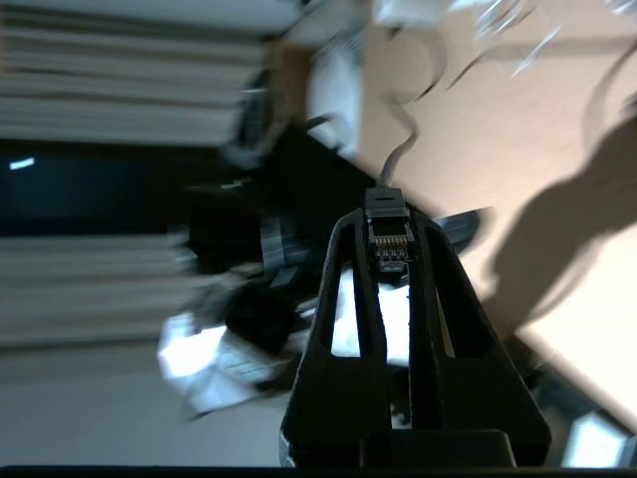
**Tell me if the spot at (576, 221) is nearer to the camera than 40 in. Yes or no?**
yes

**Looking at this photo, what's the depth of the spot at (555, 124) (inches)? Digits only.**
19.1

**Work out how far the spot at (496, 269) is from the camera's viewpoint. Answer in inches. Digits only.**
24.3

**Say which is more distant from the camera: the spot at (281, 202) or the spot at (634, 39).**
spot at (634, 39)

**What's the camera depth reading for the spot at (570, 27) (inches)? Digits only.**
17.9

**depth of the spot at (601, 287)
Answer in inches. Digits only.**
16.8

